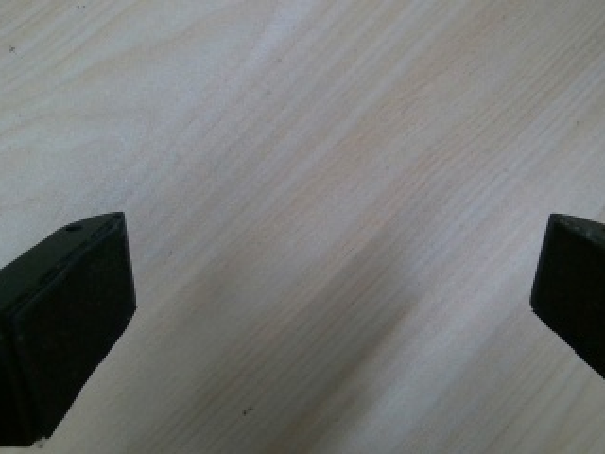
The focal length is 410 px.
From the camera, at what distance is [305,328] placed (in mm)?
128

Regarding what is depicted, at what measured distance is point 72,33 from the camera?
13.2cm

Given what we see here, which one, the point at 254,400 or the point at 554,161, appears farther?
the point at 554,161

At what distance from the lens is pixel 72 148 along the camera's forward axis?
12.7 cm

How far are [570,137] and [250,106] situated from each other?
11.4cm

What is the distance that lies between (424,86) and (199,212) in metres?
0.088

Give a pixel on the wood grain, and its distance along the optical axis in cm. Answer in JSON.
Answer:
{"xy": [348, 313], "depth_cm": 12.9}

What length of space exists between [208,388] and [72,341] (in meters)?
0.061

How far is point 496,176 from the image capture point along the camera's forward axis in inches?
5.54

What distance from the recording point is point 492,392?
0.131 metres

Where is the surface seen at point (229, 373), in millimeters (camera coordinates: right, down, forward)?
(-22, 44, 123)

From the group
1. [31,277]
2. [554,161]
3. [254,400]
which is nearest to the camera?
[31,277]

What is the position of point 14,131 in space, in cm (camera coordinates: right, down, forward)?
(-8.9, -3.0, 12.6)

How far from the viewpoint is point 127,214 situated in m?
0.127

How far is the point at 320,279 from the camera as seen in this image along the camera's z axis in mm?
130

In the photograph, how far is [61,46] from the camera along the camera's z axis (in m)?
0.131

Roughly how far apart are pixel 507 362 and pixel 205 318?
9.8cm

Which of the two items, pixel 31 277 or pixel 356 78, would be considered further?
pixel 356 78
